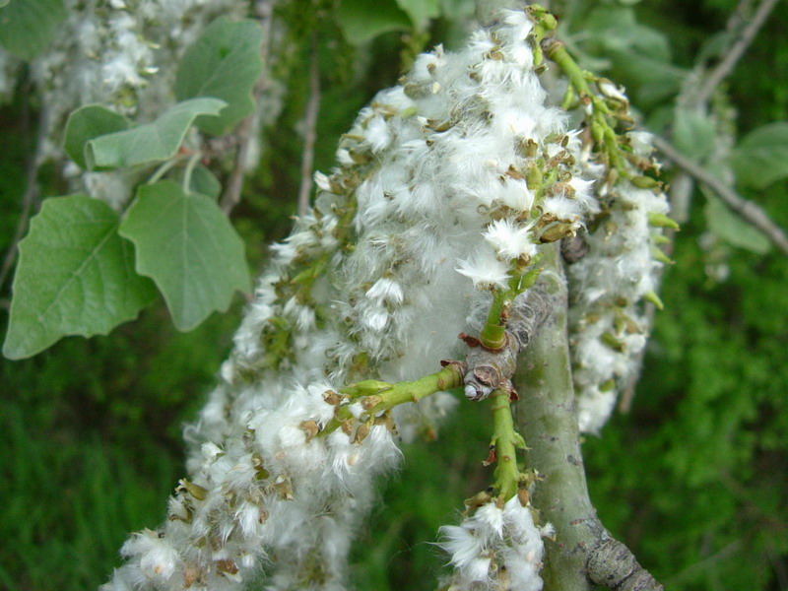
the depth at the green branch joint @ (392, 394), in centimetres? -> Its depth is about 18.2 cm.
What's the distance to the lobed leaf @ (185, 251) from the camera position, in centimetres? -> I'd estimate 25.4 cm.
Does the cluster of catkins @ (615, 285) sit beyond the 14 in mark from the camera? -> no
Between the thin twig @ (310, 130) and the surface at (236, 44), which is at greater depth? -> The thin twig @ (310, 130) is further.
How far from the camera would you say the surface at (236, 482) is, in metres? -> That's 0.184 m.
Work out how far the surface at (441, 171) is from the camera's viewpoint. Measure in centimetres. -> About 19.7 cm from the camera.
